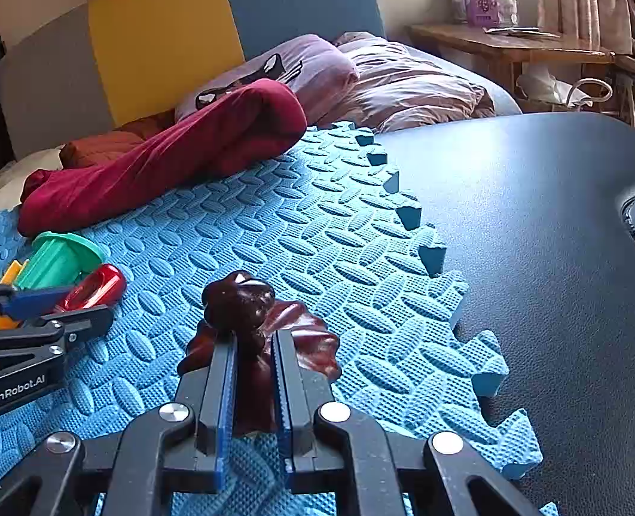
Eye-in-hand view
How far apart, point to point, are the dark brown ornament near 255,340 and the spot at 5,289 (millimetres)? About 163mm.
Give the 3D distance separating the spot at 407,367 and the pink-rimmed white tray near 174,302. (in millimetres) Can't see any pink-rimmed white tray.
Camera distance of the spot at 366,389 (millimetres)? About 154mm.
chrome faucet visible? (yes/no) No.
